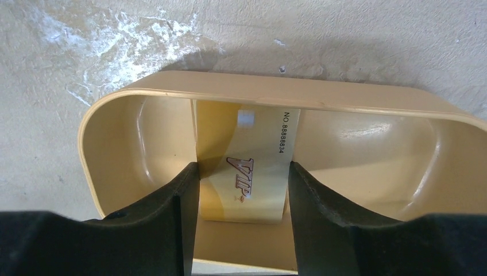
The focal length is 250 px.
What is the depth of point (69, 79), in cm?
14.5
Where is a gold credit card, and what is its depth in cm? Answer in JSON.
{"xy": [246, 133], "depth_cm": 13.1}
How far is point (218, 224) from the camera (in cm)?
16.3
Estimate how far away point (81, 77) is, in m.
0.144
